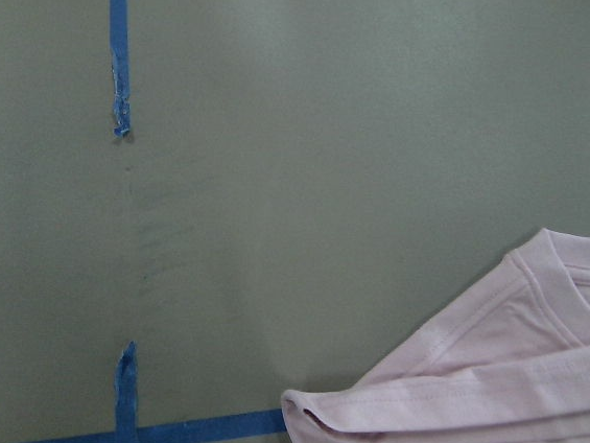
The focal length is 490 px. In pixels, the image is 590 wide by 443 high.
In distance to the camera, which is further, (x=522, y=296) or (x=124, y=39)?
(x=124, y=39)

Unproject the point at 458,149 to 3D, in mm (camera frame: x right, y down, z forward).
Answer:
(87, -38, 257)

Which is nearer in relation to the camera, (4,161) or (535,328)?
(535,328)

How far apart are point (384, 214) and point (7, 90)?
0.215 metres

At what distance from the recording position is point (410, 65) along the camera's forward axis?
271mm

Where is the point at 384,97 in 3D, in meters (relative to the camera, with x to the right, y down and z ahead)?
(0.049, -0.067, 0.265)

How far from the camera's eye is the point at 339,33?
27.7cm

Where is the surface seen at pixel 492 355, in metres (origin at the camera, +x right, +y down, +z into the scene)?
(0.091, 0.062, 0.226)

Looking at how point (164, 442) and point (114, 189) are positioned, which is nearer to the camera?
point (164, 442)

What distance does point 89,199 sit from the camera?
0.246 m

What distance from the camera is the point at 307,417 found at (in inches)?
8.23

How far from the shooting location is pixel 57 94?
0.865 ft

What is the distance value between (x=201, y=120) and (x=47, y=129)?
8.2 cm

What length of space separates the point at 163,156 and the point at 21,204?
0.075 metres

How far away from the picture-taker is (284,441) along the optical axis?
21.4 cm

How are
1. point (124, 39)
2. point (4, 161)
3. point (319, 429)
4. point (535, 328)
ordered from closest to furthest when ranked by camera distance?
point (319, 429)
point (535, 328)
point (4, 161)
point (124, 39)

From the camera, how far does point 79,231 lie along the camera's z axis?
241 mm

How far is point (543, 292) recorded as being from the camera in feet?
0.773

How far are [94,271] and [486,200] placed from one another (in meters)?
0.199

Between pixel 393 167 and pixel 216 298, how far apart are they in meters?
0.112

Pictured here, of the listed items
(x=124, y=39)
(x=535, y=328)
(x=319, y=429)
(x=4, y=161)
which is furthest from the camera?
(x=124, y=39)

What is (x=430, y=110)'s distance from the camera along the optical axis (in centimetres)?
26.3

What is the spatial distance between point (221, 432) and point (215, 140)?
5.62 inches
